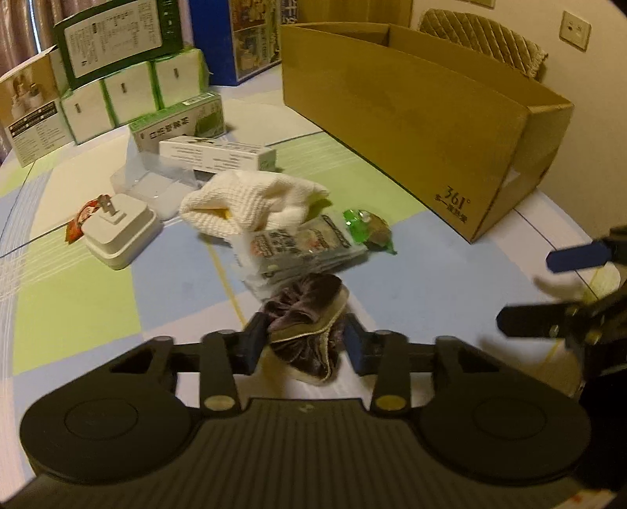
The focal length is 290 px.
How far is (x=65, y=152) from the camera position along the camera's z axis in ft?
1.169

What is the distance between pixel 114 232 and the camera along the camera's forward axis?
0.205 meters

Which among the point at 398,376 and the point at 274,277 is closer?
the point at 398,376

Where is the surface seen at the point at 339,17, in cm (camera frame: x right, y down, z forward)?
(9.8, -67.2, 65.1)

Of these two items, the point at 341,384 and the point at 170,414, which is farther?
the point at 341,384

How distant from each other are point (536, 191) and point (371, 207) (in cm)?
24.9

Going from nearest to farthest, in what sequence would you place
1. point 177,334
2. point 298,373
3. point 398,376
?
point 398,376 < point 298,373 < point 177,334

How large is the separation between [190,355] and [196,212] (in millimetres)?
148

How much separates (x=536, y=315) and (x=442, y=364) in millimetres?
80

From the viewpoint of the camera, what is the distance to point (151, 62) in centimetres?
34.9

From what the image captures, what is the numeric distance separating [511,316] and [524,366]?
3.16 inches

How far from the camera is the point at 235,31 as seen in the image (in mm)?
404

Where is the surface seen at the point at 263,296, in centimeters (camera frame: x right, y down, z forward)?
(-2.7, 3.1, 18.7)

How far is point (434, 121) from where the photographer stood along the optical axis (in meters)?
0.207

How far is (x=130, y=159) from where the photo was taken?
0.323 metres

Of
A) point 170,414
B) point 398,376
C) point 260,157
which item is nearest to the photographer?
point 170,414

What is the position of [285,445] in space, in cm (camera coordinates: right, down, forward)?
(-0.4, 3.9, 4.8)

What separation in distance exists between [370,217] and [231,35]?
43.5 centimetres

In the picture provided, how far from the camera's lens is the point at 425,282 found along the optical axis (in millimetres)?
208

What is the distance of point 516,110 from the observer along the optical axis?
0.460ft

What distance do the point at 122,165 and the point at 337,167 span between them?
27.6 cm

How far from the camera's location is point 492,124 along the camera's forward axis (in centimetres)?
16.2

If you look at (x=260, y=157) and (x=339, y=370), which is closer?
(x=339, y=370)
